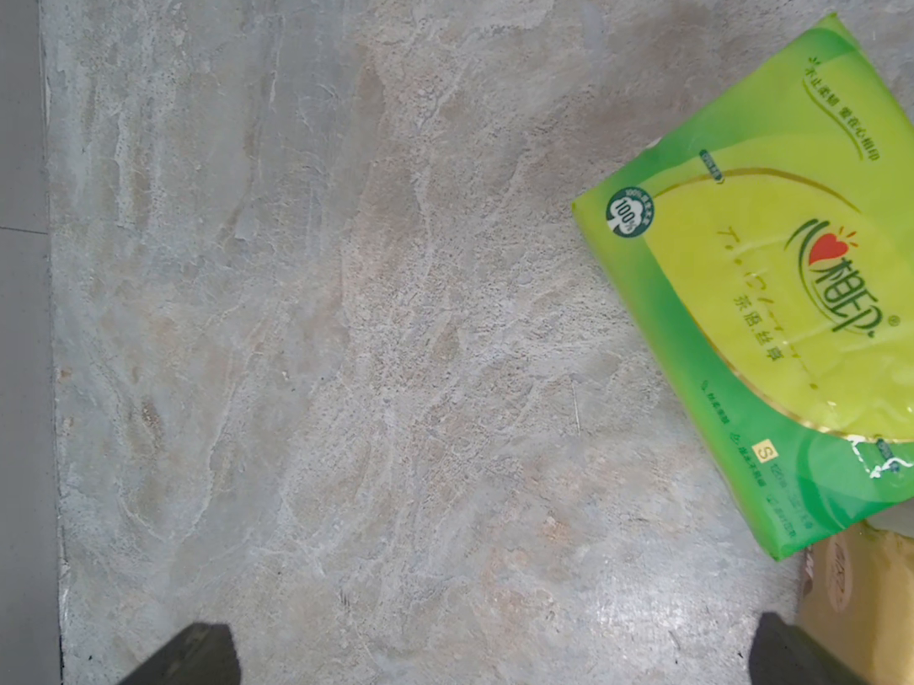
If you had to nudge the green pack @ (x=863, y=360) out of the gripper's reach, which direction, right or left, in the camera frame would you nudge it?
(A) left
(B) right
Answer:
(B) right
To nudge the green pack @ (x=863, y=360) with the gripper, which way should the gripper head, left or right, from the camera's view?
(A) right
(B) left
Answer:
(A) right
